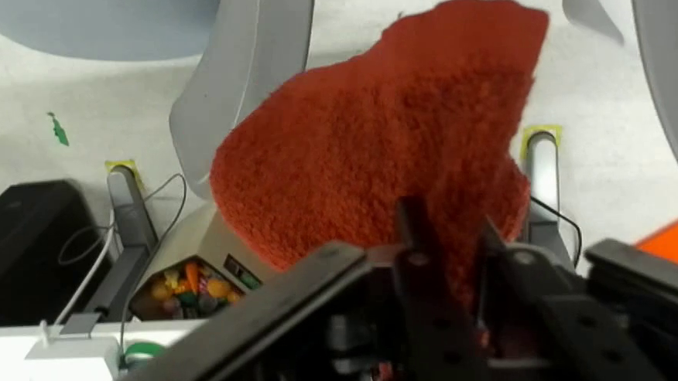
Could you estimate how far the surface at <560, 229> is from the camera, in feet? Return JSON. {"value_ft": 4.6}
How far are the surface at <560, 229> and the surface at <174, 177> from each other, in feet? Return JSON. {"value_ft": 3.2}
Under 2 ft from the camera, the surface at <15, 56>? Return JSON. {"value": false}
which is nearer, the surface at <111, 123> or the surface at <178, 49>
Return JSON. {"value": "surface at <178, 49>"}
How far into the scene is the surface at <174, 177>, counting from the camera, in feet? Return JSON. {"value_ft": 4.8}
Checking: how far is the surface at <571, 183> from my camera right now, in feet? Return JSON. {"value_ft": 4.5}
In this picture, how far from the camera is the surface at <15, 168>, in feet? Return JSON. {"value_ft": 4.9}
